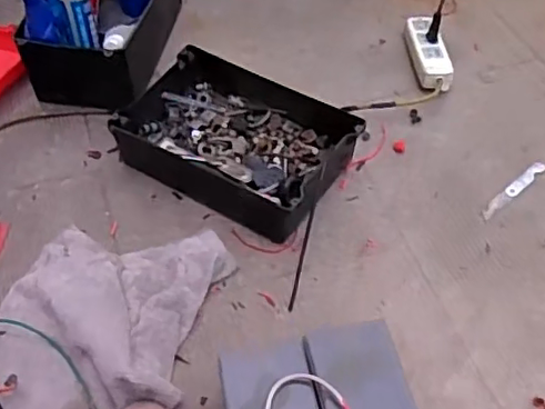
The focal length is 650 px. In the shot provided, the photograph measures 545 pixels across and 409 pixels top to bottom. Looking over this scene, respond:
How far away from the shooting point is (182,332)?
834 millimetres

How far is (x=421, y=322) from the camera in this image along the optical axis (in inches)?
33.74

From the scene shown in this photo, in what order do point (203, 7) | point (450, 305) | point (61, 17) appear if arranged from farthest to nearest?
point (203, 7)
point (61, 17)
point (450, 305)

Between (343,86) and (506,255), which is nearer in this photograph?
(506,255)

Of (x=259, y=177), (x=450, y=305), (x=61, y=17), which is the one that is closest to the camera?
(x=450, y=305)

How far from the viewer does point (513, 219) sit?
0.961 meters

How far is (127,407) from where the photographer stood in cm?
75.5

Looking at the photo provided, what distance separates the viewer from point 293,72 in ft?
3.909

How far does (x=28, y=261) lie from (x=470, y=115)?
2.424 feet

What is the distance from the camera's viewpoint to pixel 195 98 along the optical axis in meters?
1.099

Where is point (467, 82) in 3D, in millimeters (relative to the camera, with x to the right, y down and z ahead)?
(334, -207, 1154)

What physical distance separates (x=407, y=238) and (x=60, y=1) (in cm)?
68.6

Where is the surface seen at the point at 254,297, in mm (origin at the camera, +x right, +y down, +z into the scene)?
(-25, 128, 889)

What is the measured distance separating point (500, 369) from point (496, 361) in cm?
1.0

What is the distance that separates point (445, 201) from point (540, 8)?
0.549 metres

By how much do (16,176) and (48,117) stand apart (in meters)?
0.133

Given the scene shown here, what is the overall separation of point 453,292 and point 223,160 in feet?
1.281

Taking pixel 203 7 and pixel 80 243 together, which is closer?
pixel 80 243

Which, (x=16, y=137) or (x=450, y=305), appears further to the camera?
(x=16, y=137)

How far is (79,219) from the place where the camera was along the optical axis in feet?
3.185

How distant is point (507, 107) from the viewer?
1109 mm

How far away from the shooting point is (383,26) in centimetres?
127.3

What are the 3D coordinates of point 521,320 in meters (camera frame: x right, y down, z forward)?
(0.321, 0.151, 0.853)
